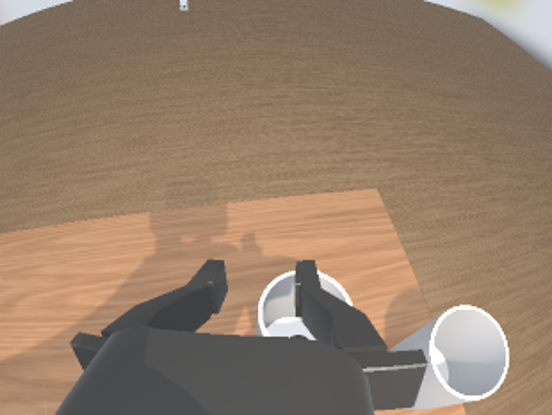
Prompt: Give the depth of the spot at (40, 260) relative to the camera. [centimetres]
Response: 31.4 cm

Prompt: how far is it the spot at (52, 406) to the mug located at (460, 357)
[centimetres]
Response: 41.2 cm

Prompt: What's the distance from my viewpoint to the mug located at (460, 357)? [centimetres]
Response: 24.8 cm

Prompt: Between the spot at (29, 104) and the spot at (406, 326), what's closest to the camera?
Response: the spot at (406, 326)

Prompt: From this vantage point, how far off is the spot at (414, 143)? [centimetres]
Response: 146.4 cm

